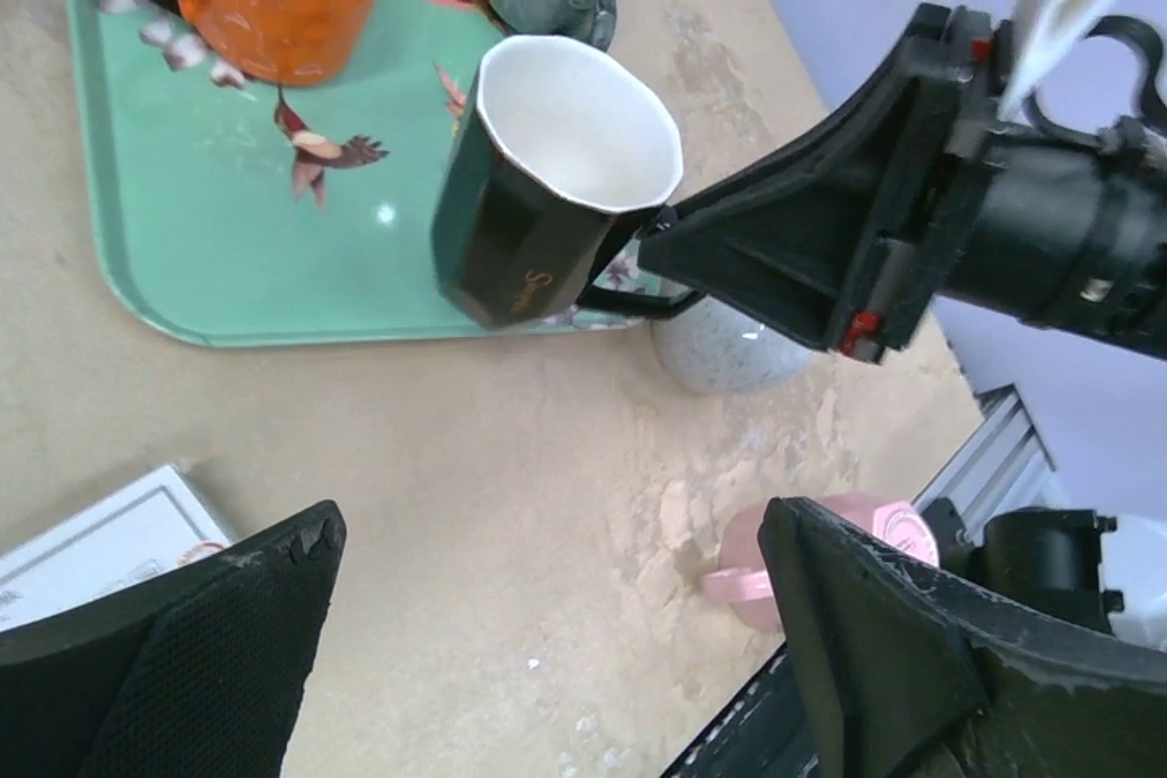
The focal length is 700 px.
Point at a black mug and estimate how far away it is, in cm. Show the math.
Pixel: (566, 154)
Endpoints: (442, 186), (681, 170)
Apparent size = sqrt((681 - 442)^2 + (186 - 170)^2) = 240 px
Physical size ≈ 9.1 cm
Distance from the camera = focal length * physical size / apparent size = 700 * 9.1 / 240 = 26.5 cm
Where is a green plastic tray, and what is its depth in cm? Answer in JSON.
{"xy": [242, 268], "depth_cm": 33.3}
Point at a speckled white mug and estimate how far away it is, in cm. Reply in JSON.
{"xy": [723, 355], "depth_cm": 41.8}
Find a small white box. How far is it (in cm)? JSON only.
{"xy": [146, 530], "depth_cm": 25.9}
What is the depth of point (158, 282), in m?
0.31
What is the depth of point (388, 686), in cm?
32.3
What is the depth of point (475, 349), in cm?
39.5
